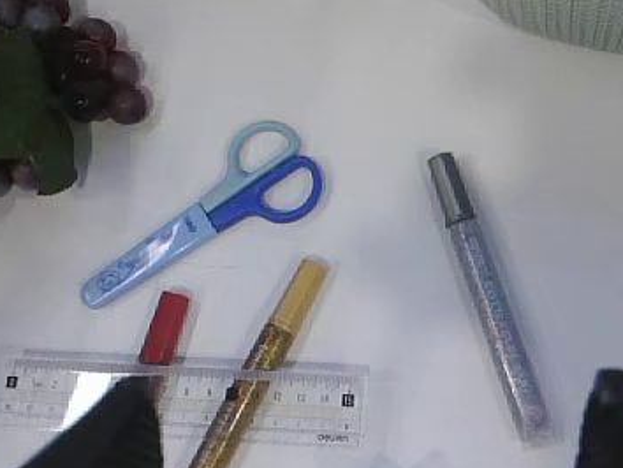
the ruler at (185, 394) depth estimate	379 millimeters
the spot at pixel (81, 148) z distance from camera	433 millimeters
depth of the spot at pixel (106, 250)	416 millimeters
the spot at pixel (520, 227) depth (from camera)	373 millimeters
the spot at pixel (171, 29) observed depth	439 millimeters
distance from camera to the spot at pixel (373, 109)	403 millimeters
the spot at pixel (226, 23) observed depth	432 millimeters
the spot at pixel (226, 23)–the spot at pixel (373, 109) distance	90 millimeters
